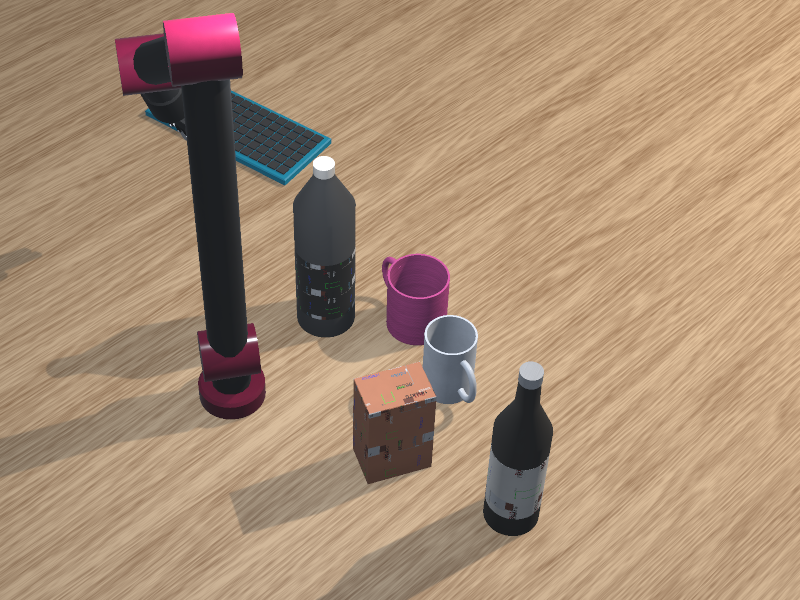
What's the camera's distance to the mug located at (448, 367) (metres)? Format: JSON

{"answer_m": 2.06}

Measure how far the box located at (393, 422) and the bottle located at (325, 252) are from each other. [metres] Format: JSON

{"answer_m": 0.28}

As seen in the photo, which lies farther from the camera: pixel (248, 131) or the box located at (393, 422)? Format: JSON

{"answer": "pixel (248, 131)"}

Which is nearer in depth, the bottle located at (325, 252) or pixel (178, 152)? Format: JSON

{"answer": "bottle located at (325, 252)"}

